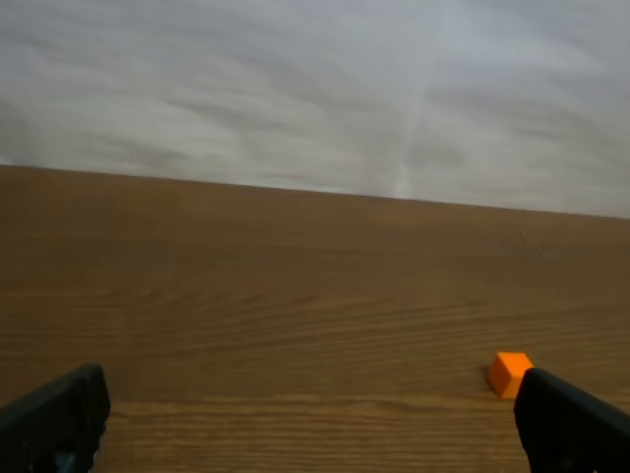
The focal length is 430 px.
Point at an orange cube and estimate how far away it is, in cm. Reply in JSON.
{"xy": [508, 373], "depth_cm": 33.9}
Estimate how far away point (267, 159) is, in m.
0.63
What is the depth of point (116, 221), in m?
0.50
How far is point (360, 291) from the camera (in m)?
0.45
